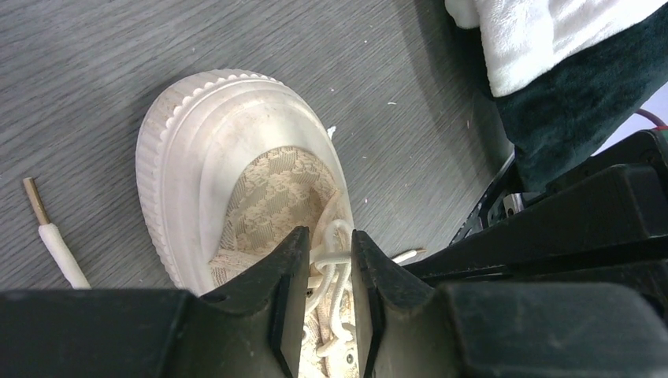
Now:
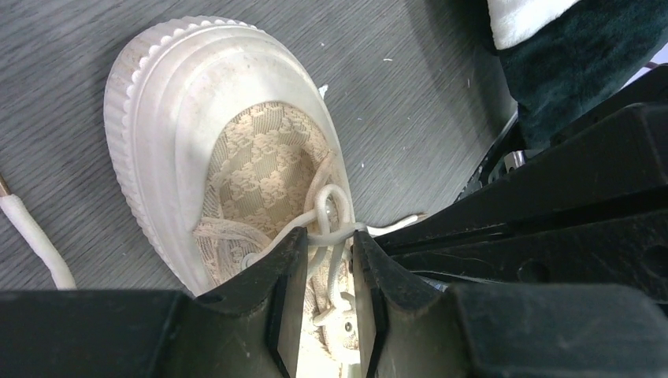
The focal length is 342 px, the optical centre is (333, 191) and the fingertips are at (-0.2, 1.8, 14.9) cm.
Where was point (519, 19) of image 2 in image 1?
[513, 71]
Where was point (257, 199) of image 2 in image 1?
[268, 233]
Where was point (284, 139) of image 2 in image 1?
[296, 179]
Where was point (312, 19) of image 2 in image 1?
[323, 67]
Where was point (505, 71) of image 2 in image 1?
[501, 116]
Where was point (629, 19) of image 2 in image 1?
[615, 74]
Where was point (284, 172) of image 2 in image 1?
[294, 208]
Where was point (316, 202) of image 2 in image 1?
[323, 237]
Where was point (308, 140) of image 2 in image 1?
[317, 180]
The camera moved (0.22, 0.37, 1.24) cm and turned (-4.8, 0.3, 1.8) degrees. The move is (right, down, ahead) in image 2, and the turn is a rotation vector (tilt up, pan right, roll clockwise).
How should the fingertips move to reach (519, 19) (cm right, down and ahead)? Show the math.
Match in image 1: (513, 71)
Lens distortion: small, but the parallax is too slight for a reliable depth
Estimated depth ≈ 22.2 cm
Right of the camera ≈ 12.2 cm
Down from the camera ≈ -11.3 cm
From the fingertips = (right, down, depth) − fingertips = (12.2, -11.3, 22.2) − (-0.2, 1.8, 14.9) = (12.4, -13.1, 7.3) cm
Between the fingers? no
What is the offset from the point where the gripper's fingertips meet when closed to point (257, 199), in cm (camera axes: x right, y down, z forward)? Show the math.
Match in image 1: (268, 233)
Lens distortion: small
Corrected for the turn = (268, 233) rotated by (4.8, -0.3, -1.8) degrees = (267, 206)
Disparity in x = 267 − 257 = 10 px
Pixels from centre = 267 − 333 = -66 px
Depth = (focal length × move right − pixels from centre × move ahead) / disparity = (342 × 0.22 − (-66) × 1.24) / 10 = (75.24 − (-81.84)) / 10 = 157.08 / 10 = 15.7 cm
Right of the camera = (x − centre x) × depth / focal length = (257 − 333) × 15.7 / 342 = -3.5 cm
Down from the camera = (y − centre y) × depth / focal length = (199 − 191) × 15.7 / 342 = 0.4 cm
From the fingertips = (right, down, depth) − fingertips = (-3.5, 0.4, 15.7) − (-0.2, 1.8, 14.9) = (-3.3, -1.4, 0.8) cm
Between the fingers? no
